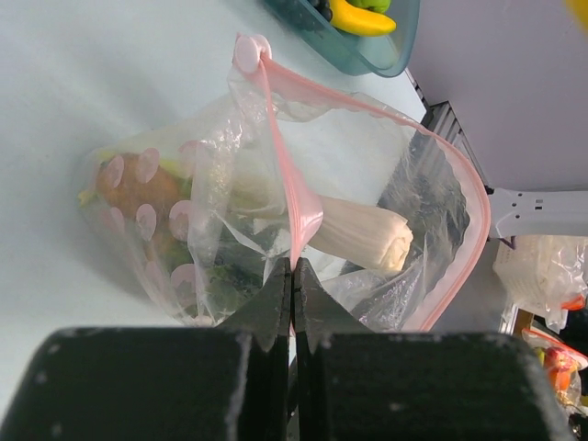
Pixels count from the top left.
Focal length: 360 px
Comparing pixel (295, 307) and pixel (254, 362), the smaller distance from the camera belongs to pixel (254, 362).
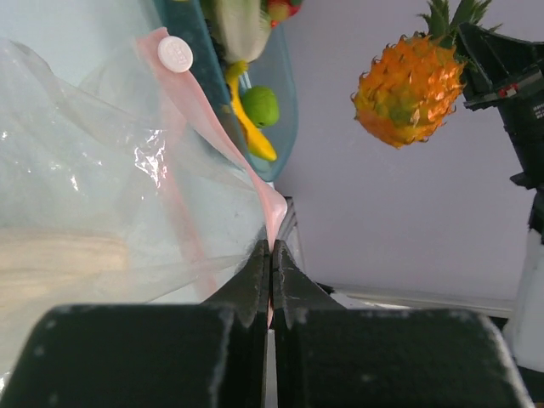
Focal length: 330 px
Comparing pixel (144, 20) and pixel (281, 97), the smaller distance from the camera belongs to pixel (144, 20).
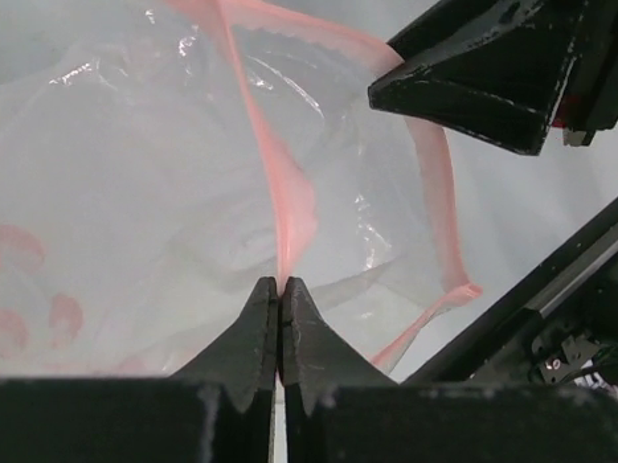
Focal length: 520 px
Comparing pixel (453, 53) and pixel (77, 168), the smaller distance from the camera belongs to pixel (453, 53).
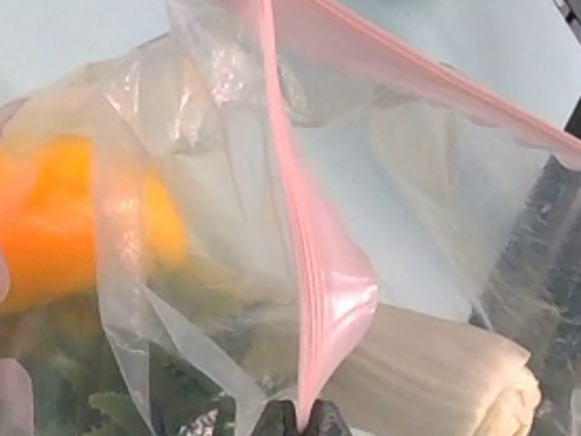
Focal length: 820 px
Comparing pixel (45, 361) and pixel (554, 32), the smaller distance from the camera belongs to pixel (45, 361).
